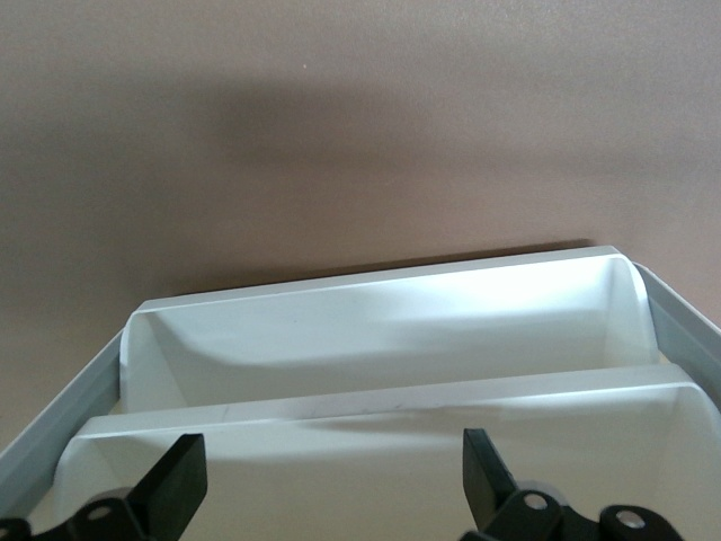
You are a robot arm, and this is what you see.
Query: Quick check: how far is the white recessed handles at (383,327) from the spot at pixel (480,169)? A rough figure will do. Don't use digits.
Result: ninety-three millimetres
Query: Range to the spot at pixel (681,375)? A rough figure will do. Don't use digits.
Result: one hundred fifty-seven millimetres
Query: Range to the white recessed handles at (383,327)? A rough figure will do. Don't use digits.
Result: two hundred twenty-nine millimetres
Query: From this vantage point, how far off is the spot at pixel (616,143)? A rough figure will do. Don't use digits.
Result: two hundred one millimetres
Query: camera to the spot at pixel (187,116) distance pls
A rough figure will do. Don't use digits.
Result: two hundred five millimetres
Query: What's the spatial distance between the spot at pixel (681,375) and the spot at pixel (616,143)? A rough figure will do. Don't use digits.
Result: one hundred seven millimetres
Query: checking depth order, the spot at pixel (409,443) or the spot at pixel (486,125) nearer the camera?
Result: the spot at pixel (409,443)
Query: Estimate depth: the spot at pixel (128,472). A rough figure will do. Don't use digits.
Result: one hundred eighty-nine millimetres
